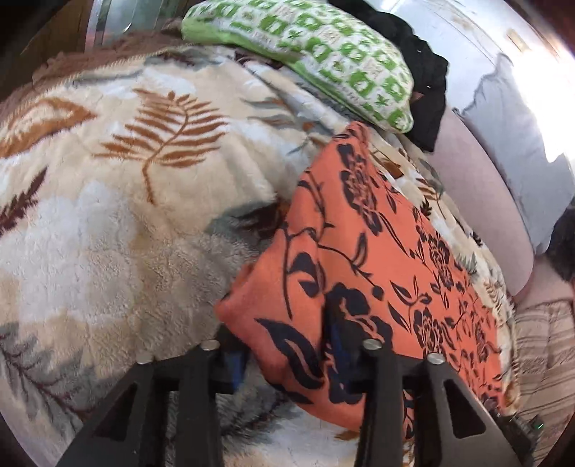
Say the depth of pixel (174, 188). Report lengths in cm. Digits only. 13.2
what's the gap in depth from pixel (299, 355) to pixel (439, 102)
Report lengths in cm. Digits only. 27.6
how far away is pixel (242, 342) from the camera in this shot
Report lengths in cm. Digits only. 8.1
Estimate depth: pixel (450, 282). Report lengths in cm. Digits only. 23.1
